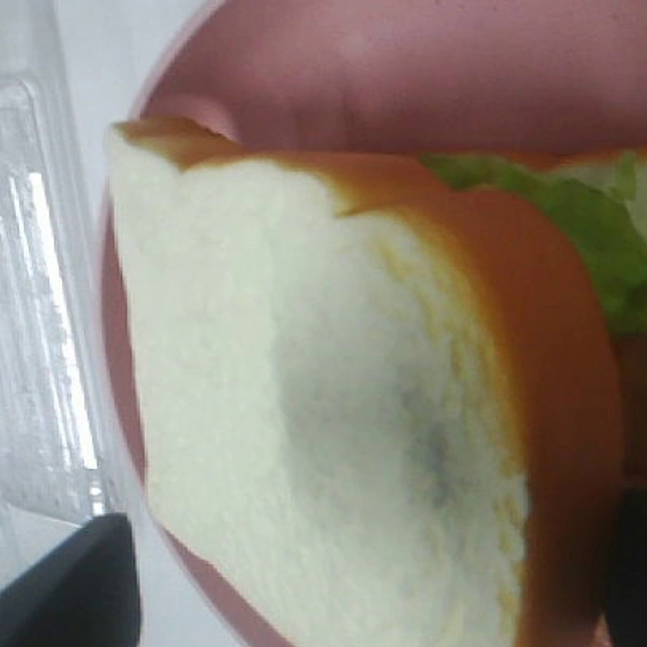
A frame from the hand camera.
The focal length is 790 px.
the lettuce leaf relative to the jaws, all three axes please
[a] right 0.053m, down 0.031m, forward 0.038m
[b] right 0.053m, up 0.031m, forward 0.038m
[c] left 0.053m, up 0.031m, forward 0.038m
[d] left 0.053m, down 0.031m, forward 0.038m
[b]
